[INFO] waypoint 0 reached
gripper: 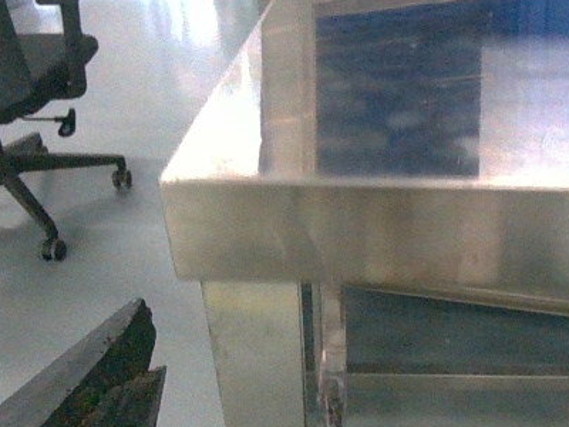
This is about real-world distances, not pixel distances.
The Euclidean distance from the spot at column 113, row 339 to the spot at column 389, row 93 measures 185 millimetres.
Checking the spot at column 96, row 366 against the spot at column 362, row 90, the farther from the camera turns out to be the spot at column 362, row 90.
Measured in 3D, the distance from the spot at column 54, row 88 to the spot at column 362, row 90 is 1387 millimetres.
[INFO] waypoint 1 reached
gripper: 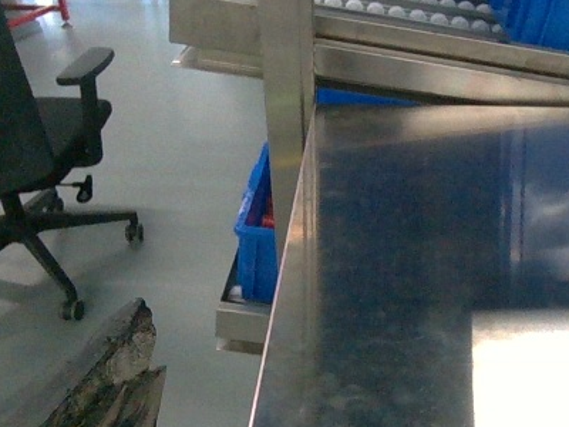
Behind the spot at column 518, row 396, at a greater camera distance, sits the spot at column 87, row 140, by 1294 millimetres.
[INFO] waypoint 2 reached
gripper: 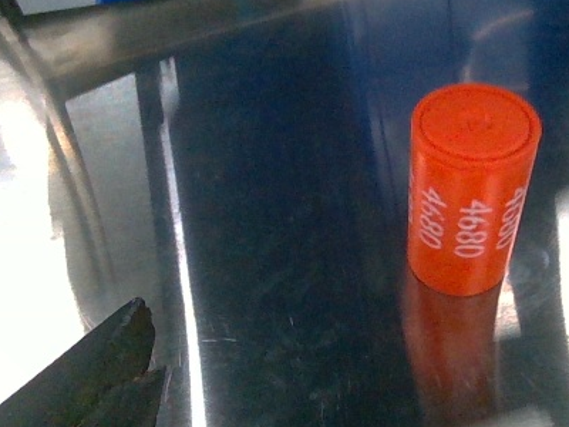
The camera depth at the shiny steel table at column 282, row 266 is 284 millimetres.
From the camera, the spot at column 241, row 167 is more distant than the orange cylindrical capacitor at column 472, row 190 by 134 millimetres.
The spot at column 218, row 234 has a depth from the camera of 306 millimetres.
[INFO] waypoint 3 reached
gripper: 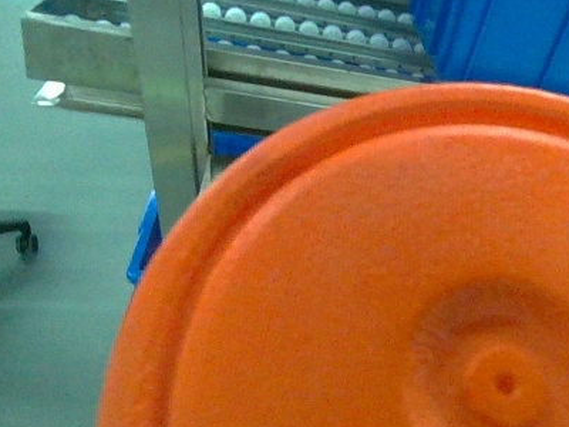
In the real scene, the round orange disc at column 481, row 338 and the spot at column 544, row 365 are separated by 8 millimetres, point to point.
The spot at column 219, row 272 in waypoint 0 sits 203 millimetres from the camera.
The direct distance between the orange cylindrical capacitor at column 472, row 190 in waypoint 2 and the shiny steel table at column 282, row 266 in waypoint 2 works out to 110 millimetres.
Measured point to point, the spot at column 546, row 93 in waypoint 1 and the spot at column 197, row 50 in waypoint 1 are 482 millimetres apart.
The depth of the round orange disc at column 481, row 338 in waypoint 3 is 69 millimetres.
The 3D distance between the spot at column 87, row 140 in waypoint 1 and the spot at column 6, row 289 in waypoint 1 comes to 515 millimetres.
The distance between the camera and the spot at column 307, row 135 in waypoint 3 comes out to 74 millimetres.
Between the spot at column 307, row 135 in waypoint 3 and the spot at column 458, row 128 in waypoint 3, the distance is 20 millimetres.
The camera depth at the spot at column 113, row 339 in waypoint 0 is 89 millimetres.
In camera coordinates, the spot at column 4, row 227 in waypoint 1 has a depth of 1731 millimetres.
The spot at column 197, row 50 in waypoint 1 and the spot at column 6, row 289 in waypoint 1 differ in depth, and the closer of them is the spot at column 197, row 50 in waypoint 1.
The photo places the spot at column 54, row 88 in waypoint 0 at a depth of 1475 millimetres.
